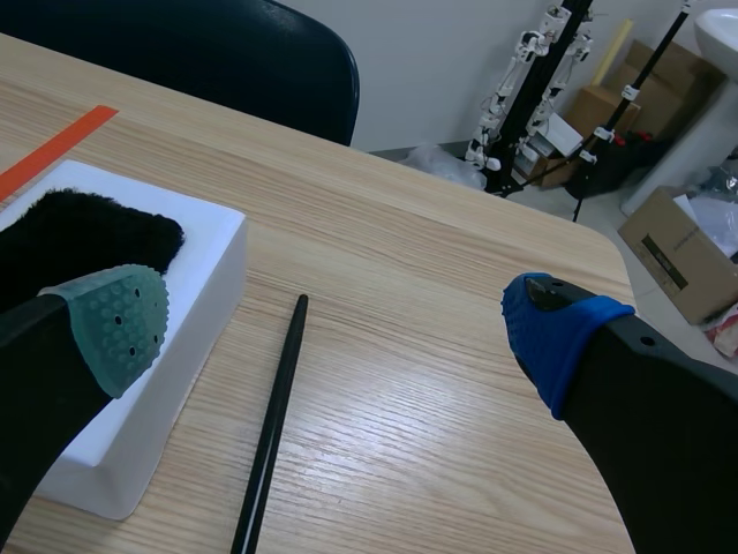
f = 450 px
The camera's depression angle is 48°.
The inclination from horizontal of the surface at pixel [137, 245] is 8°.
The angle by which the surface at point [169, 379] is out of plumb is 0°.
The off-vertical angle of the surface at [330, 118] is 32°.
